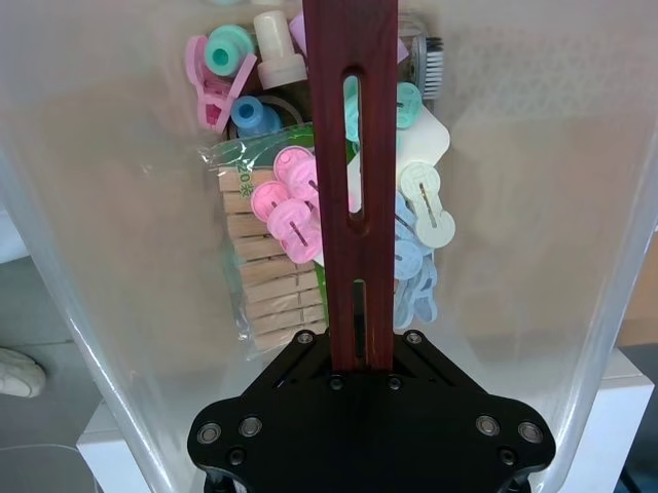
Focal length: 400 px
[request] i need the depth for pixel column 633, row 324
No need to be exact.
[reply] 0.36 m
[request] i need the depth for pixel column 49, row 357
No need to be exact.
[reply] 1.02 m
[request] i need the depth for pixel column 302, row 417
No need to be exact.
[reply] 0.11 m
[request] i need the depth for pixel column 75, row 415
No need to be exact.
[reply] 1.10 m
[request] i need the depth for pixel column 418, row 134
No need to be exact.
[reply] 0.24 m
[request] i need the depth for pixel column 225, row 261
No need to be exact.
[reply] 0.29 m
